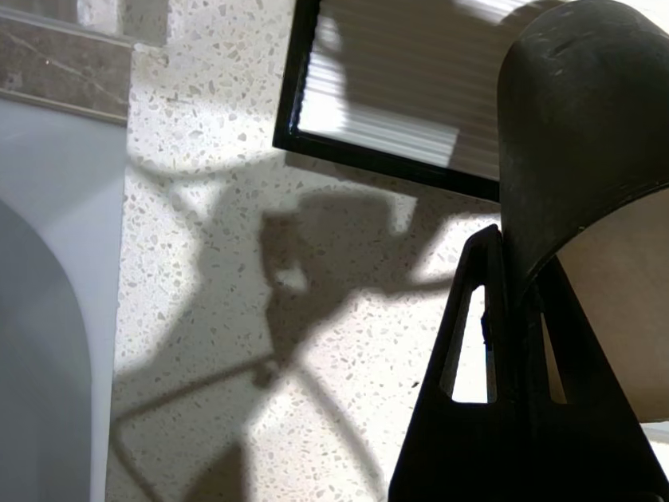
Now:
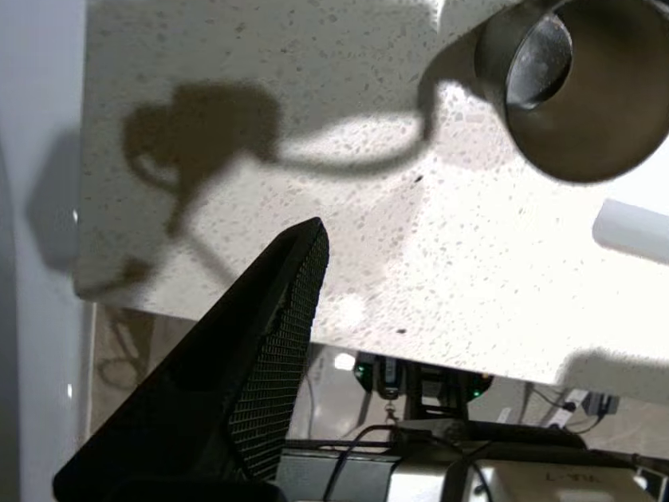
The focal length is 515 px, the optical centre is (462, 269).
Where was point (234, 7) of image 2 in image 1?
[245, 247]
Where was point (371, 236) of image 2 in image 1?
[383, 431]
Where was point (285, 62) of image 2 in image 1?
[291, 286]
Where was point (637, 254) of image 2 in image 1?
out of view
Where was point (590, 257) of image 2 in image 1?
hidden
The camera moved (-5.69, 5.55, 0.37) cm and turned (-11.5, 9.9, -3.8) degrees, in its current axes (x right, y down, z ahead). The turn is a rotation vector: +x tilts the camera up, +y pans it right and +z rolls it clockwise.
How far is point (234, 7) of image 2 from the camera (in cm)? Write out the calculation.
Same point in image 1: (245, 247)
Lens distortion: small
With the camera's turn undone = (245, 247) rotated by (11.5, -9.9, 3.8) degrees = (127, 114)
Parallax in x = 127 - 234 = -107 px
Pixels from centre = 127 - 462 = -335 px
Depth = (focal length * move right - pixels from centre * move ahead) / parallax = (515 * (-5.69) - (-335) * 0.37) / (-107) = (-2930.35 - (-123.95)) / (-107) = -2806.4 / (-107) = 26.2 cm
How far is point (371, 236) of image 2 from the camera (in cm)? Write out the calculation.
Same point in image 1: (383, 431)
Lens distortion: small
With the camera's turn undone = (383, 431) rotated by (11.5, -9.9, 3.8) degrees = (286, 319)
Parallax in x = 286 - 371 = -85 px
Pixels from centre = 286 - 462 = -176 px
Depth = (focal length * move right - pixels from centre * move ahead) / parallax = (515 * (-5.69) - (-176) * 0.37) / (-85) = (-2930.35 - (-65.12)) / (-85) = -2865.23 / (-85) = 33.7 cm
